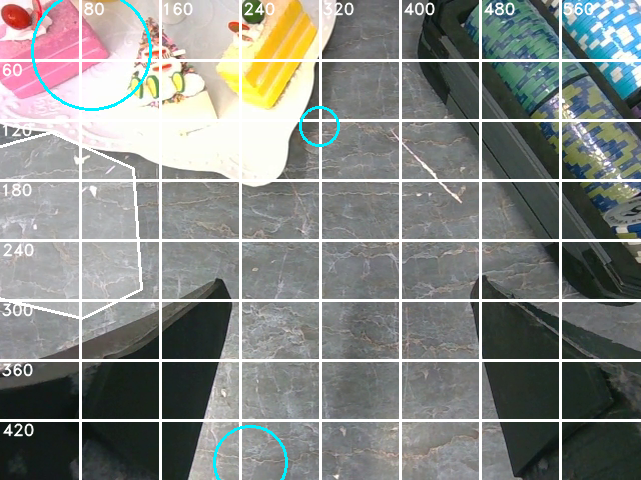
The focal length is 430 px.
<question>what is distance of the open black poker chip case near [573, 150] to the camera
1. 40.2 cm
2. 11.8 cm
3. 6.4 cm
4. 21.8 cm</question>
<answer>4.</answer>
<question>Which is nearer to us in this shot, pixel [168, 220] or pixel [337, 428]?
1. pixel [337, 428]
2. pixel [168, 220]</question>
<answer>1.</answer>
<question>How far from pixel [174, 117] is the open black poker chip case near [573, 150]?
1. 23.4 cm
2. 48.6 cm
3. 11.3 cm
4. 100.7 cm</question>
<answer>1.</answer>
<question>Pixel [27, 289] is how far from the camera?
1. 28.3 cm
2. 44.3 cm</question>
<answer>1.</answer>
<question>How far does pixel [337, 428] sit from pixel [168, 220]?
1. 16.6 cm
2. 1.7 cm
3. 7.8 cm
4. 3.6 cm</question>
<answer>1.</answer>
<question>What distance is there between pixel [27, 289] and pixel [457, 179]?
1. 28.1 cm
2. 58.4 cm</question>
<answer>1.</answer>
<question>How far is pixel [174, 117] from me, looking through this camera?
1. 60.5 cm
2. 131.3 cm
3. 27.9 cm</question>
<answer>3.</answer>
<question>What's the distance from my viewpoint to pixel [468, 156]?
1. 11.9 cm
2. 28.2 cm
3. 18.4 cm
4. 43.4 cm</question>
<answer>2.</answer>
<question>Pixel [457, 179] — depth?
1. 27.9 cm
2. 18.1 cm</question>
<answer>1.</answer>
